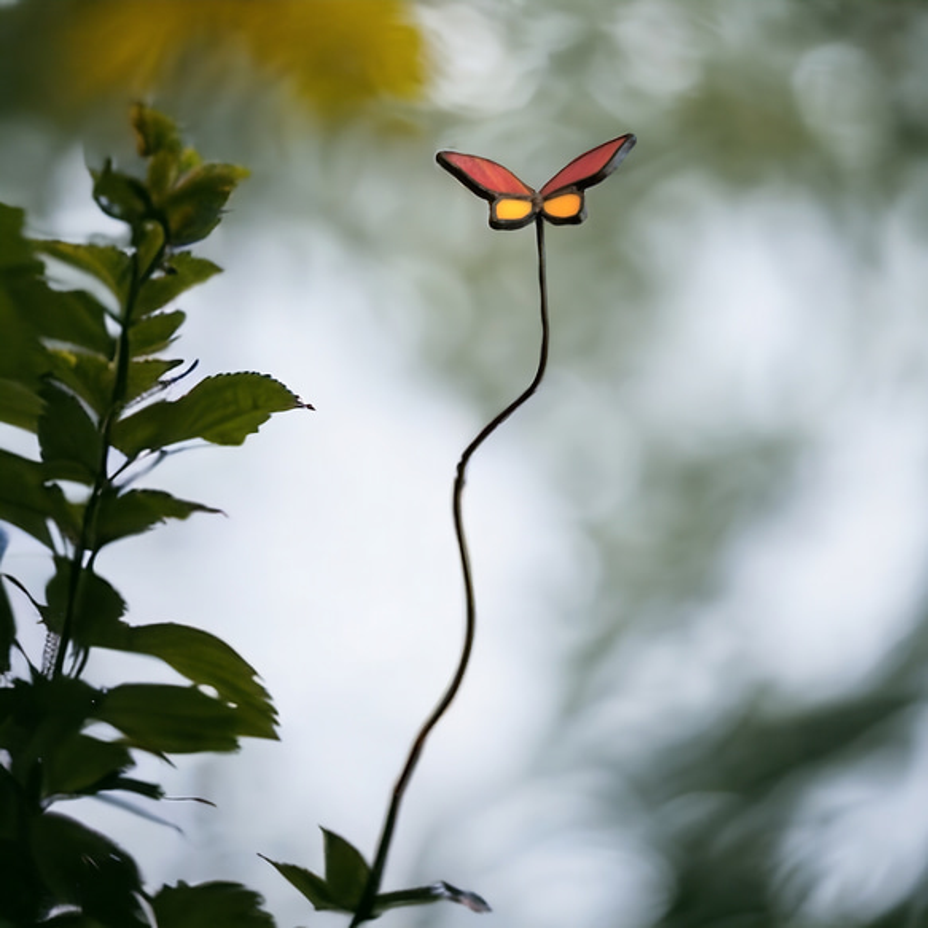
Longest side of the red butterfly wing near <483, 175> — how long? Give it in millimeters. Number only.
40
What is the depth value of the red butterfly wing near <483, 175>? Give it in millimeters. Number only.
571
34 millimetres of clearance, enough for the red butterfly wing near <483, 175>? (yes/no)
Yes
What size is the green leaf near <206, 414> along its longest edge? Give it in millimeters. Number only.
70
